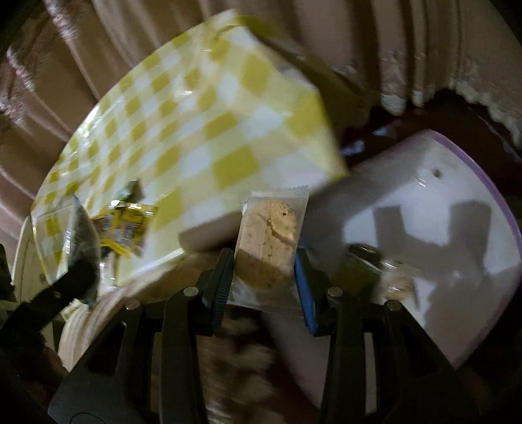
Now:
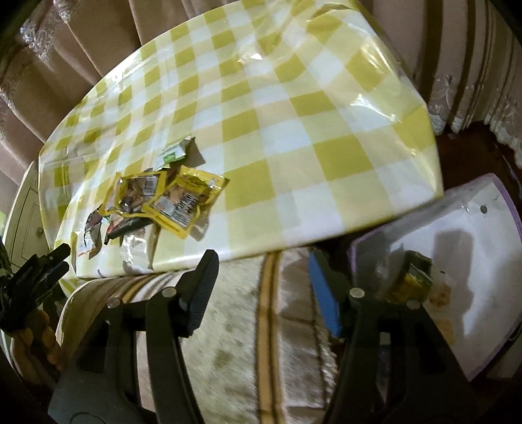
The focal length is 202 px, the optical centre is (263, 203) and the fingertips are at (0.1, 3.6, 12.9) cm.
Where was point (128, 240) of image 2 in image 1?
[100, 266]
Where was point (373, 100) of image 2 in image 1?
[267, 104]
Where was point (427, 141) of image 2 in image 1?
[317, 125]
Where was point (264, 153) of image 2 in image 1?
[179, 180]
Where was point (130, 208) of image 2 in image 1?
[95, 241]
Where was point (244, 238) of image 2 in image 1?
[163, 251]
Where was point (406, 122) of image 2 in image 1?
[299, 114]
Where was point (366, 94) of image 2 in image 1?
[260, 101]
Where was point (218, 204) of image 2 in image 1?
[151, 228]
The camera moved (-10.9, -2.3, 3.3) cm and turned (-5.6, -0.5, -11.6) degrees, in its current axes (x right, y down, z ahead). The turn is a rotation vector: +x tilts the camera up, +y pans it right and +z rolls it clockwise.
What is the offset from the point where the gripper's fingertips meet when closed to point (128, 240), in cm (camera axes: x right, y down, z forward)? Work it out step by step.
In image 1: (100, 266)
Lens distortion: too large to triangulate
Depth by eye ≈ 22.5 cm
Right of the camera ≈ -18.3 cm
Down from the camera ≈ 5.1 cm
From the fingertips = (right, down, depth) - fingertips = (-18.3, 5.1, 22.5) - (0.1, 3.6, 12.9) = (-18.4, 1.5, 9.6) cm
Would closing now pinch that exact spot? no
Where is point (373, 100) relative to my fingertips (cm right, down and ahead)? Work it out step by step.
In image 1: (267, 104)
Lens distortion: too large to triangulate
Depth by eye ≈ 21.4 cm
Right of the camera ≈ 14.6 cm
Down from the camera ≈ -13.6 cm
From the fingertips = (right, down, depth) - fingertips = (14.6, -13.6, 21.4) - (0.1, 3.6, 12.9) = (14.5, -17.2, 8.5) cm
Would closing now pinch that exact spot? no
